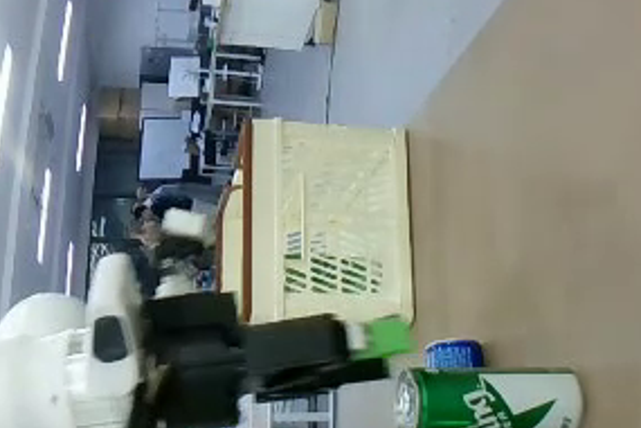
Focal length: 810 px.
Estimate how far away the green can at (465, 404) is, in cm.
60.6
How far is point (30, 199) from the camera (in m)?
4.662
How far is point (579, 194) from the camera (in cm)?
59.3
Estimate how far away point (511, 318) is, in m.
0.706
